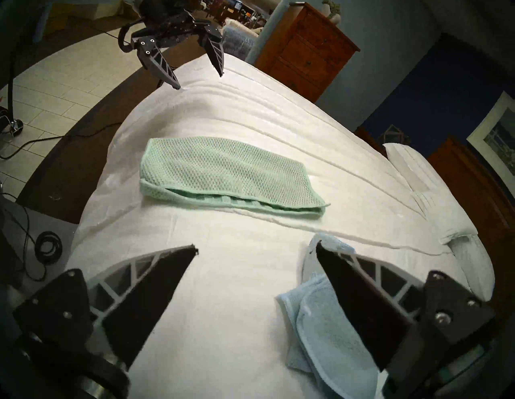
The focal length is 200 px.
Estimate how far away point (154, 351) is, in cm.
12.1
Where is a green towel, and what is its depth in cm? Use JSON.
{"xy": [188, 171], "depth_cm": 24.6}
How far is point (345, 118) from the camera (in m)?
2.504
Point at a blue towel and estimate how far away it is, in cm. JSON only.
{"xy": [328, 348], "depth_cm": 15.4}
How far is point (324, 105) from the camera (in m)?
2.315
